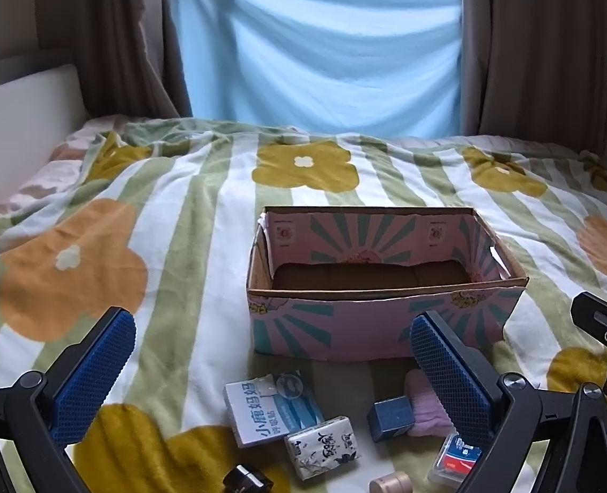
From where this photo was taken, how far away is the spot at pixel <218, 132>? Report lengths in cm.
87.7 cm
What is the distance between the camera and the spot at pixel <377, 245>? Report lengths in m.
0.470 m
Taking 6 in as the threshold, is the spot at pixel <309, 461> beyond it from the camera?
yes
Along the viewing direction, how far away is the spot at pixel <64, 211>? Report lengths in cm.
47.8 cm
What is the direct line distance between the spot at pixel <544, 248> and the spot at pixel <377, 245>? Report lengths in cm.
35.4 cm
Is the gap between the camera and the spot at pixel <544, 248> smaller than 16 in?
no
